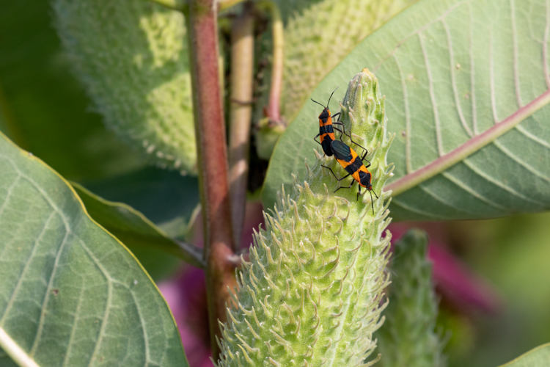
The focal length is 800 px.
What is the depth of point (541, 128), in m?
0.202
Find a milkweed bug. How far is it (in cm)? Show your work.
Pixel: (353, 167)
Endpoints: (334, 140), (373, 214)
Size in pixels = sqrt((373 - 334)**2 + (214 - 140)**2) = 84 px
Real size ~ 1.8 cm
Depth = focal length * real size / size in pixels = 800 * 1.8 / 84 = 17.1 cm
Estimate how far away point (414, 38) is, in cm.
20.4
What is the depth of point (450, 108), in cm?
20.5
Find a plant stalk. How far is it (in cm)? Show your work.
Pixel: (240, 113)
Endpoints: (237, 245), (246, 3)
Size in pixels = sqrt((246 - 237)**2 + (245 - 3)**2) = 242 px
Real size ~ 7.0 cm
Depth = focal length * real size / size in pixels = 800 * 7.0 / 242 = 23.1 cm
